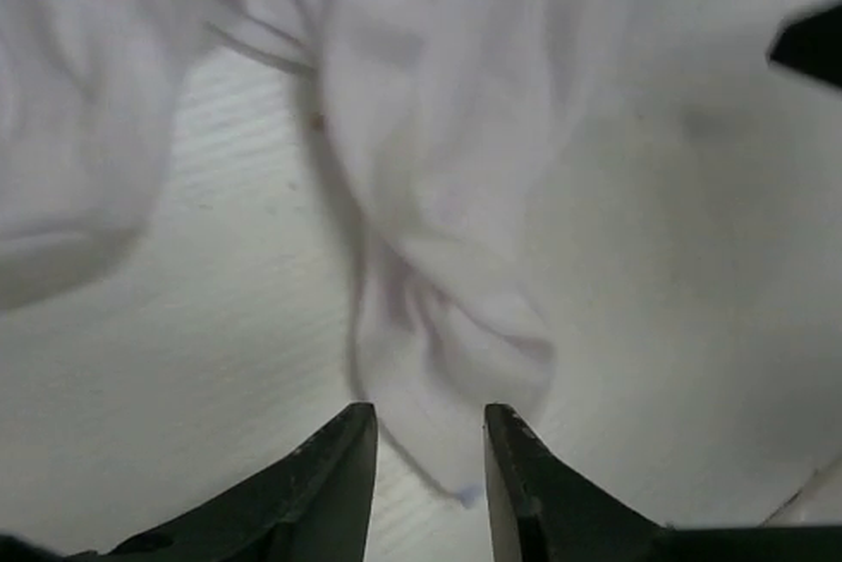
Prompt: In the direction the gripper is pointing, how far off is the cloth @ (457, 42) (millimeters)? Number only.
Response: 128

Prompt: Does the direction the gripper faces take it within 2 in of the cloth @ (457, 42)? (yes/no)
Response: yes

